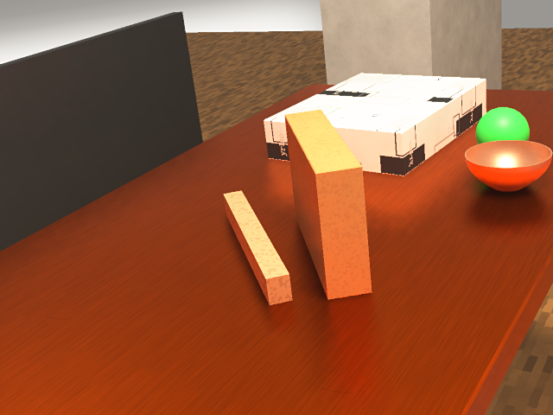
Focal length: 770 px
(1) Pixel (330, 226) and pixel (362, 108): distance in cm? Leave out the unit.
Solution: 36.7
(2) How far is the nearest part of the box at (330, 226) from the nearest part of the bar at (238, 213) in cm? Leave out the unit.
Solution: 2.7
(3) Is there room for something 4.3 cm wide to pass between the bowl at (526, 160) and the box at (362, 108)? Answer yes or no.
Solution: Yes
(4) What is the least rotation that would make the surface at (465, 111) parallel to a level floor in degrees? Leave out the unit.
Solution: 90
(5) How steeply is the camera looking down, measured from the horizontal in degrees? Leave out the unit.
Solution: 22
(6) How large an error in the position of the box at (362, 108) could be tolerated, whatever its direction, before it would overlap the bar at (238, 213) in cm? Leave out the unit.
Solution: 14.3
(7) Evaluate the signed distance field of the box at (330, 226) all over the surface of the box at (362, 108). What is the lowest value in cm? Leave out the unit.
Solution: 11.4
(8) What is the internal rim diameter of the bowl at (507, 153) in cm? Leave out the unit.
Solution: 8.1
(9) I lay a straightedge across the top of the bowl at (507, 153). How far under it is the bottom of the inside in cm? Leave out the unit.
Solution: 3.2
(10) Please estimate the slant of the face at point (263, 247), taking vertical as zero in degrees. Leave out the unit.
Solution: 90
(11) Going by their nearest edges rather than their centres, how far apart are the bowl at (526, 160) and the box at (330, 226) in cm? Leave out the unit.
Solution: 14.0
